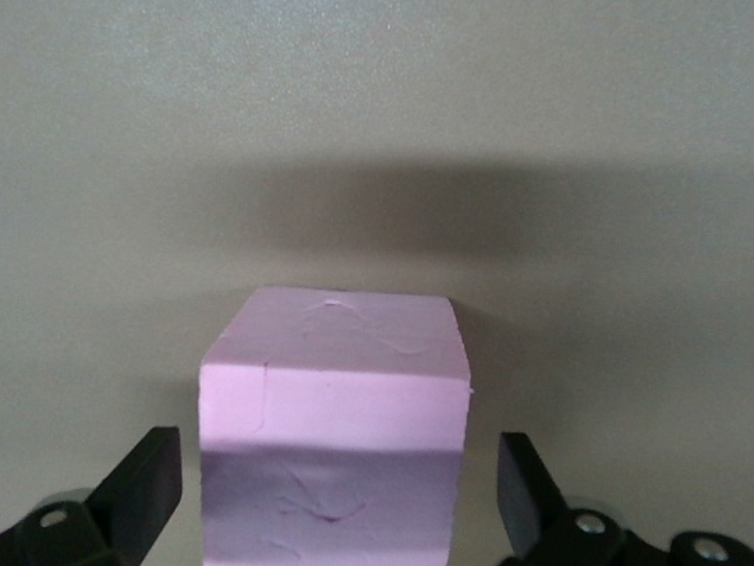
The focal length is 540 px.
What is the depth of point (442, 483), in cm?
13.1
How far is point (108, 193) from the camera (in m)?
0.177
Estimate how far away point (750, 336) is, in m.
0.184
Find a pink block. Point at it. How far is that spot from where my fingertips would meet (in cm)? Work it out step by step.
Where the fingertips would meet: pixel (339, 459), depth ~ 16.4 cm
Pink block: pixel (333, 392), depth ~ 12.6 cm
Ahead = object depth - fingertip depth = 12.6 - 16.4 = -3.8 cm
Right of the fingertips ~ 0.1 cm
Down from the fingertips ~ -3.0 cm
Distance = sqrt(ahead**2 + right**2 + down**2) = sqrt((-3.8)**2 + 0.1**2 + (-3.0)**2) = 4.8 cm
